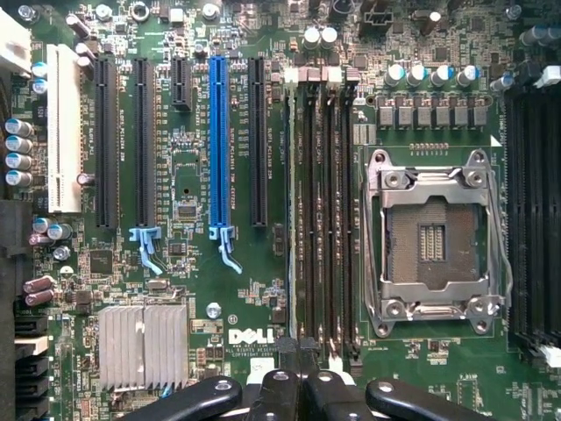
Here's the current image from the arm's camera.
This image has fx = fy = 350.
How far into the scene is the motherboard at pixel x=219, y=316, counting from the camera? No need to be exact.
0.19m
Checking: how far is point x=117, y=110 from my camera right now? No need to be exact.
0.19m
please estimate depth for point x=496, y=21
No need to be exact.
0.19m
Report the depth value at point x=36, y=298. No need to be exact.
0.18m
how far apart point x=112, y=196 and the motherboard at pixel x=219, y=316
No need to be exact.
0.09m
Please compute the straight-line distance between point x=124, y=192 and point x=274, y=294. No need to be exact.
0.10m
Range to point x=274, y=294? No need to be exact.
0.19m
